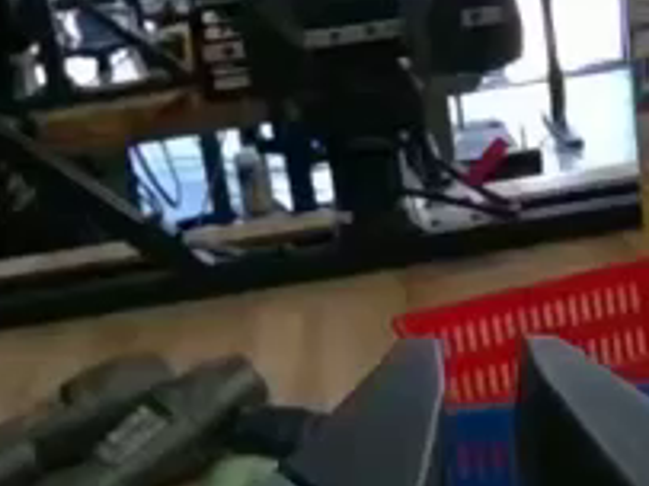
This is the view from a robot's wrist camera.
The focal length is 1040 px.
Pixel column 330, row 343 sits 66 cm from the camera.
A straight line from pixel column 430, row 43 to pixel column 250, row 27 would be 10 cm long.
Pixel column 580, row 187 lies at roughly 82 cm from the camera.
